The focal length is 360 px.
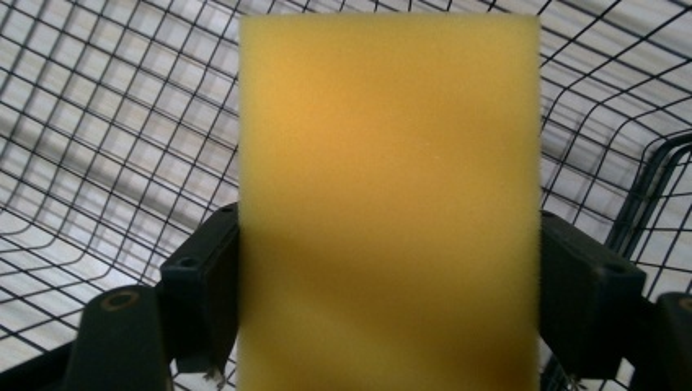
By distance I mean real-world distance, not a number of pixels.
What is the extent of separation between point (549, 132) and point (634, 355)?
0.093m

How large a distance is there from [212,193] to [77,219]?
0.196ft

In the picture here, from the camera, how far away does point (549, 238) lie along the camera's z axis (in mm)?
77

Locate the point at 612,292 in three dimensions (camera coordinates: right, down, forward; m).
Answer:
(0.047, 0.017, 0.062)

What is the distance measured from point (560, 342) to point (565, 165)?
85mm

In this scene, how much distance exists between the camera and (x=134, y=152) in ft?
0.476

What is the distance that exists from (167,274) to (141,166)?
10.0 centimetres

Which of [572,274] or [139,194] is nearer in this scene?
[572,274]

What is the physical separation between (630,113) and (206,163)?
165 mm

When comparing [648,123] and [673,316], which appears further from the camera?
[648,123]

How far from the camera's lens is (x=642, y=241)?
0.131 meters

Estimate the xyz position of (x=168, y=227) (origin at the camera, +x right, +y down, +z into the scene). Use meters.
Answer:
(-0.072, 0.013, 0.143)

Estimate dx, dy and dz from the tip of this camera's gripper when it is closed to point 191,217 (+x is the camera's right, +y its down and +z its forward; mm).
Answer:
(-71, 2, 30)

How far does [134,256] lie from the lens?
0.145 metres

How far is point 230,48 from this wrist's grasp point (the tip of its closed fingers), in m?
0.092

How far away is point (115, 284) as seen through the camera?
0.145 m

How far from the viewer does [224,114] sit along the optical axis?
0.142 metres

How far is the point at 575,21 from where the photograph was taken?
13.4 centimetres

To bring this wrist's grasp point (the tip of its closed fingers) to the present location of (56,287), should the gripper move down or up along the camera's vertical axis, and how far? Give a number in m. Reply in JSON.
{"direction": "down", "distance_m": 0.031}

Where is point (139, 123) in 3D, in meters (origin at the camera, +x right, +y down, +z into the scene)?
(-0.085, -0.030, 0.145)

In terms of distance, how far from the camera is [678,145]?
13.0cm

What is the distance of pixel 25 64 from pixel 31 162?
0.137 ft

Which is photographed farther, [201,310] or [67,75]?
[67,75]

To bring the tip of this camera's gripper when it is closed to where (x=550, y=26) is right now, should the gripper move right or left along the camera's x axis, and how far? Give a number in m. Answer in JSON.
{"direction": "right", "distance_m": 0.070}

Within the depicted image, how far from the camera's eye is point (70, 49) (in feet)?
0.487
